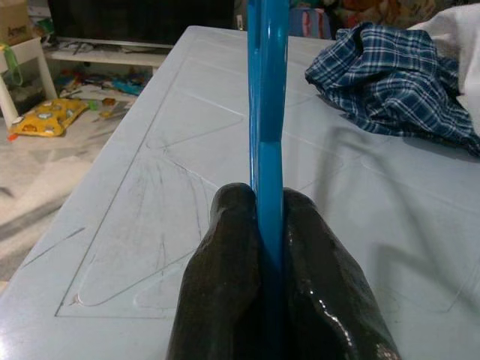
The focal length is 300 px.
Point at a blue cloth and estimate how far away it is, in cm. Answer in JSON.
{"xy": [384, 74], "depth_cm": 30.5}
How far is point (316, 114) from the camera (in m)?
0.35
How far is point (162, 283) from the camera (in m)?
0.15
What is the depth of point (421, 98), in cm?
27.6
